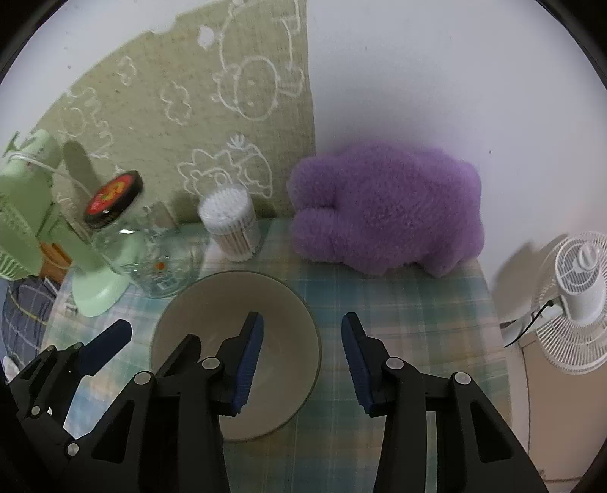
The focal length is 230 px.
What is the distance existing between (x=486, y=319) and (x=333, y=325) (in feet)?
0.577

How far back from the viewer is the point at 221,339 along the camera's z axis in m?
0.179

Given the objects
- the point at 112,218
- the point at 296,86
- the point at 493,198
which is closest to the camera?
the point at 112,218

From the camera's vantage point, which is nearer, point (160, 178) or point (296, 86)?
point (296, 86)

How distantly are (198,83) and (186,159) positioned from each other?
10.1 cm

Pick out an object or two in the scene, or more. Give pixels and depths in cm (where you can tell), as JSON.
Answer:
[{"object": "white fan", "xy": [576, 299]}, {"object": "single beige bowl", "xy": [227, 299], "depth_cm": 17.5}]

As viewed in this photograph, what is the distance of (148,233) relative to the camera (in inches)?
7.12

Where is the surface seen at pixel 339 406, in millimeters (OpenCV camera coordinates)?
(32, 125, 169)

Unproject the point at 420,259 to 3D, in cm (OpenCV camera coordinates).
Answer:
(12.5, 0.1, 22.3)

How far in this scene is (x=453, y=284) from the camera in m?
0.224

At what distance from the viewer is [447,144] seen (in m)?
0.206

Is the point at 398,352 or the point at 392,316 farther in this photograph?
the point at 392,316

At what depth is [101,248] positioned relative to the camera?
17.2 centimetres

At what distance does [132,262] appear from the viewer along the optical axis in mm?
185

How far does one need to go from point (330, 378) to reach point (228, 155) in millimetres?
257

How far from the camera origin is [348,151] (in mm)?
215

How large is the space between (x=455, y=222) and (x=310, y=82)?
0.192 m

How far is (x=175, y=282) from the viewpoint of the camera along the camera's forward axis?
0.751 ft
